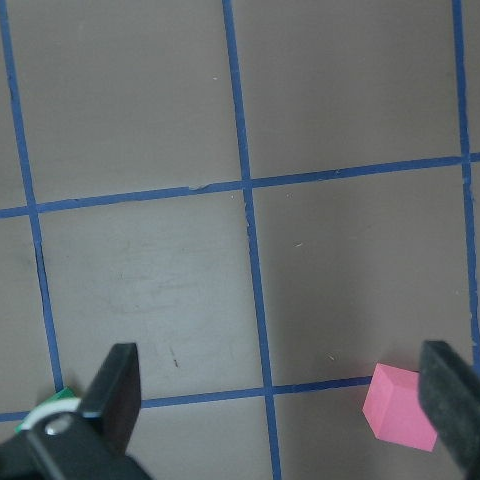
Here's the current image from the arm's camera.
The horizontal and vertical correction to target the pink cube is 13.7 centimetres to the right and 20.6 centimetres down.
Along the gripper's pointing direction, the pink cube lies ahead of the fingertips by 27.8 centimetres.
